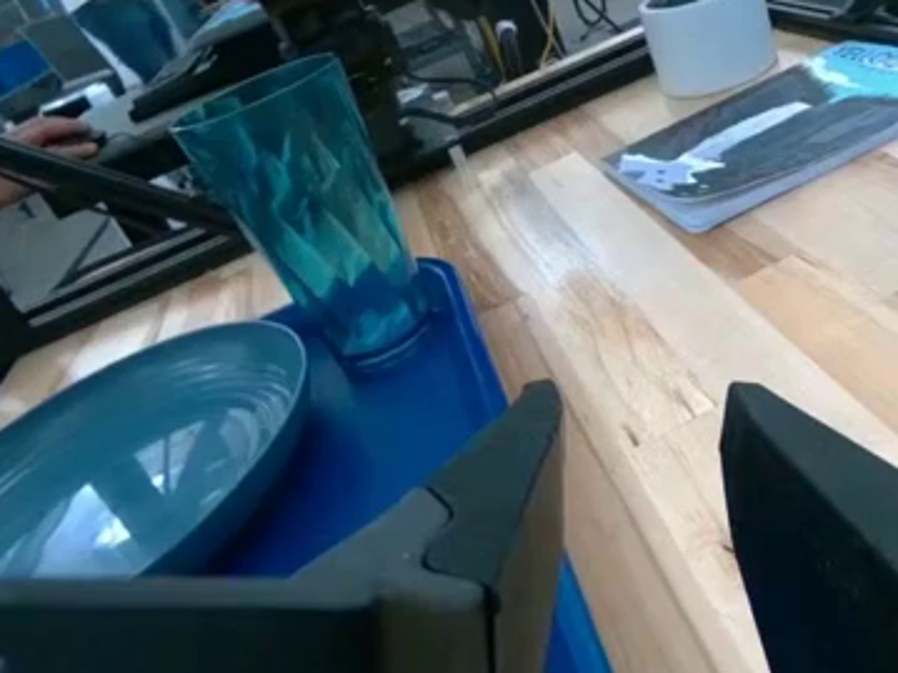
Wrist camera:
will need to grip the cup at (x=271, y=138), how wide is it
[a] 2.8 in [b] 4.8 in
[a]
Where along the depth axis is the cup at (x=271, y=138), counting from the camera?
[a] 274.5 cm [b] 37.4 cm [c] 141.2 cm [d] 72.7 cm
[b]
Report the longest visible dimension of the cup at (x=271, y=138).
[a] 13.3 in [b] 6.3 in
[b]
